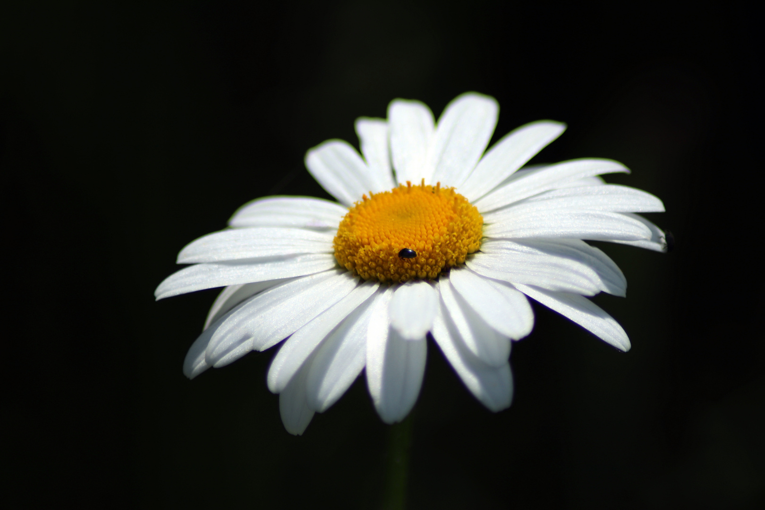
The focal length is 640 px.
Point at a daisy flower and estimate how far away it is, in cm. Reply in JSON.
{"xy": [412, 260], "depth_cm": 6.6}
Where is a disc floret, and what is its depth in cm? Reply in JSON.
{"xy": [410, 231], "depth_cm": 6.8}
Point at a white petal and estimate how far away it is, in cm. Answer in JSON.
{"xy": [241, 273], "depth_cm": 6.9}
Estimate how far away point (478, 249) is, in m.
0.07
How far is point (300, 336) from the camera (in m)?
0.06
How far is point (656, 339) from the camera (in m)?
0.10
